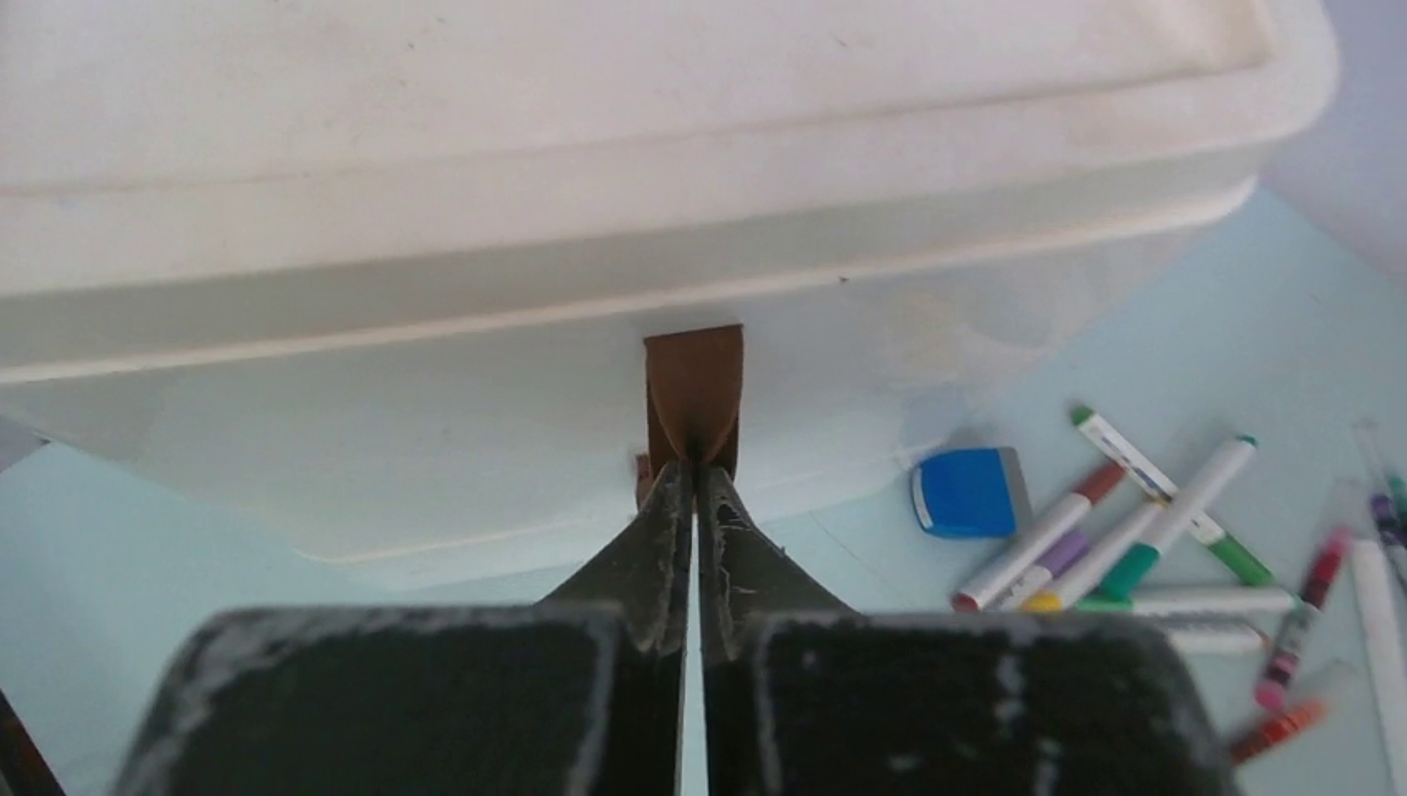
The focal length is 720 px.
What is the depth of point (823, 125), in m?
0.12
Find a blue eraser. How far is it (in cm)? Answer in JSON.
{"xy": [969, 485], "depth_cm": 34.8}
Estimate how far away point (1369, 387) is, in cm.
42.3
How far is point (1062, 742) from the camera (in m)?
0.03
